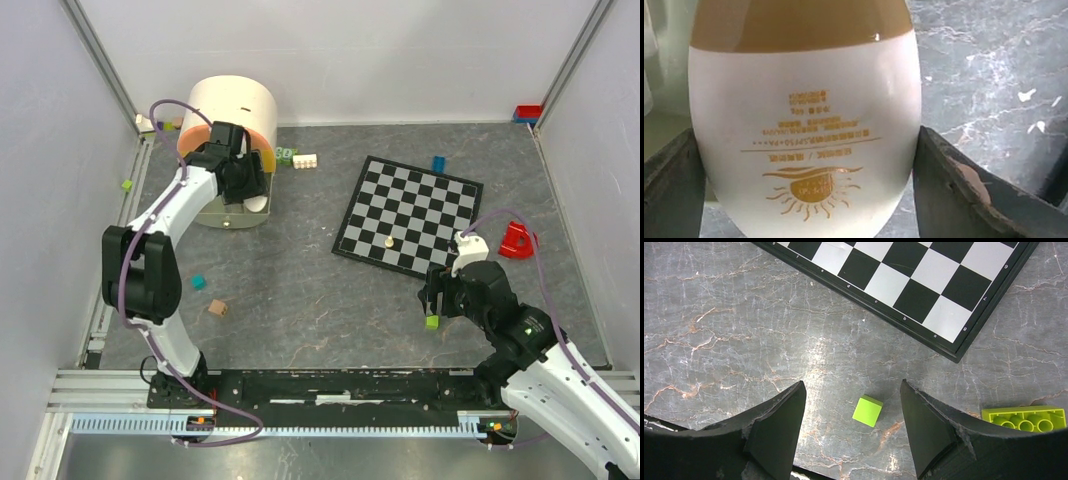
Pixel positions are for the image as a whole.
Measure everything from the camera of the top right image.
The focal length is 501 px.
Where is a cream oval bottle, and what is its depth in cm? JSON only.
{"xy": [803, 73], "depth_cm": 11.6}
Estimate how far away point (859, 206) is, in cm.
13.1
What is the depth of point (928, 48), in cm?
26.9
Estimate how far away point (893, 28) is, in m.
0.12
